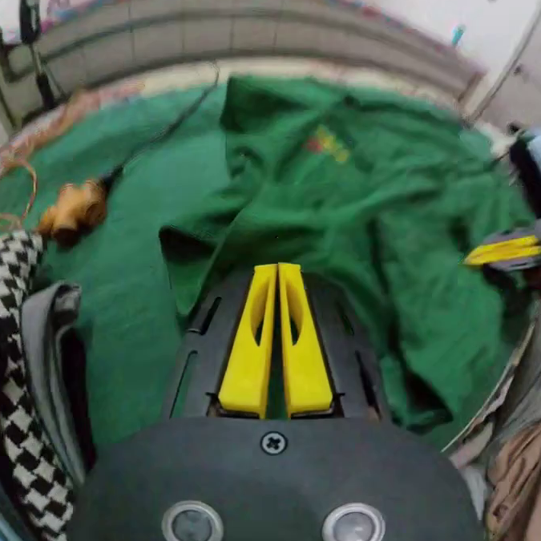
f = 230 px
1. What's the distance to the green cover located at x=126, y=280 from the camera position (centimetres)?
24.1 cm
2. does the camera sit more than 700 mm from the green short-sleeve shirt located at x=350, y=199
no
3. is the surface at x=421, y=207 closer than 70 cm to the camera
yes
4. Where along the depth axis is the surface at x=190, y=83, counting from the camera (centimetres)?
44.5 cm
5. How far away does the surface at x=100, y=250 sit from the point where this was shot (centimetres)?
25.2 cm
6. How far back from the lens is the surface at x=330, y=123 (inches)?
15.1 in
